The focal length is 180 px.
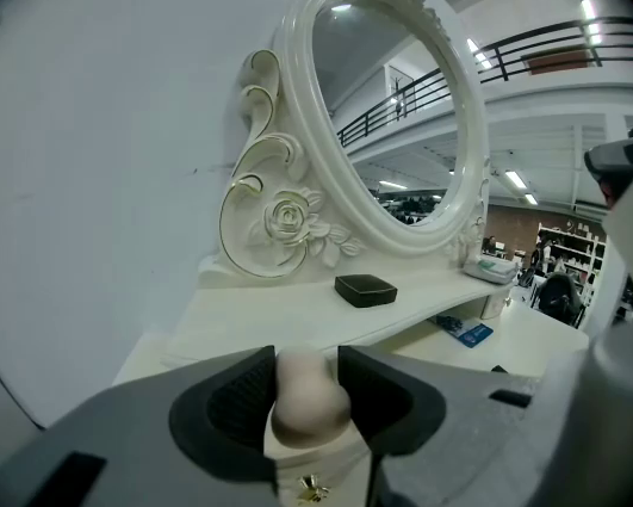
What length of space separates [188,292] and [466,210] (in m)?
0.588

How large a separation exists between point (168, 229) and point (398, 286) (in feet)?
1.187

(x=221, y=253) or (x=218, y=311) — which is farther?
(x=221, y=253)

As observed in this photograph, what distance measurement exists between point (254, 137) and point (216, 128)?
2.66 inches

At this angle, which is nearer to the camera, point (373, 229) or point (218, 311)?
point (218, 311)

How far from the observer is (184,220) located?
0.210 m

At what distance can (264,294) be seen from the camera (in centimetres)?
22.4

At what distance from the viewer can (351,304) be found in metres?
0.214

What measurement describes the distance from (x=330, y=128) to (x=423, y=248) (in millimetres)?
270

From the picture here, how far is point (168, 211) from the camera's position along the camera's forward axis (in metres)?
0.200

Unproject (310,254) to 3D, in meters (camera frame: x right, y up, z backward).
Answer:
(-0.008, -0.002, -0.258)

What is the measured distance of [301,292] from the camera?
238mm

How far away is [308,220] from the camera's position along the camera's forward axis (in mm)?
244

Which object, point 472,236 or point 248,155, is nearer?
point 248,155

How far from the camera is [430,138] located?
2.430m

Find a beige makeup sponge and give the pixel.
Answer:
(308,407)

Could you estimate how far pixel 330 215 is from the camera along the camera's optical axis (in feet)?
0.841

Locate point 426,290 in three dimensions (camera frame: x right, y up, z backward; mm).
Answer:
(184, -61, -275)
